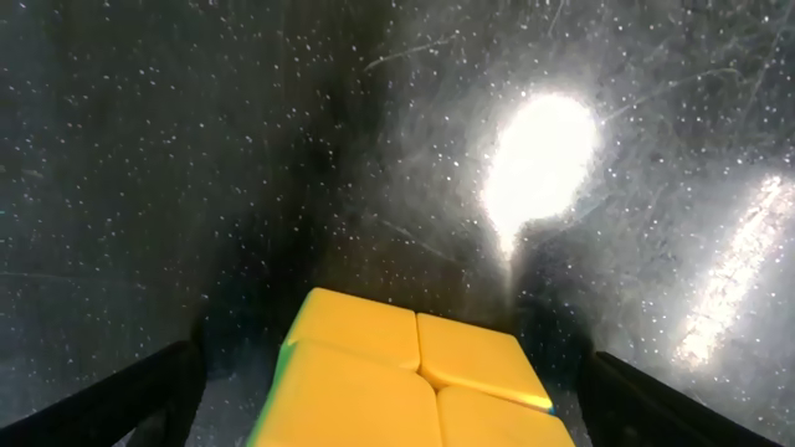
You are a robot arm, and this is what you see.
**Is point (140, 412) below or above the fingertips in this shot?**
below

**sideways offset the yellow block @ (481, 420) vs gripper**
15 mm to the right

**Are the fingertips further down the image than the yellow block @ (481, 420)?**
no

